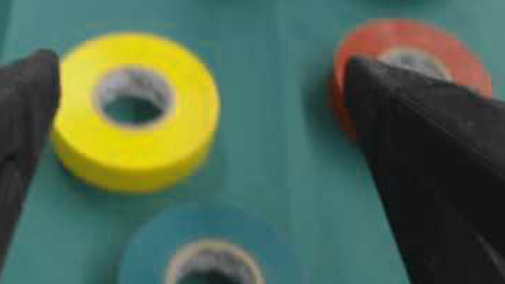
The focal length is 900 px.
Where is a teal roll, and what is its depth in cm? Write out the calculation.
Pixel: (149, 280)
Endpoints: (119, 269), (299, 267)
Size in the image = √((299 - 119)² + (269 - 267)²) = 180 px
Physical size ≈ 6.8 cm
Depth = focal length · physical size / size in the image = 900 · 6.8 / 180 = 34.0 cm
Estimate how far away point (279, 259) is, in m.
0.34
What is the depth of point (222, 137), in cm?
40.3
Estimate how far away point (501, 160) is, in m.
0.10
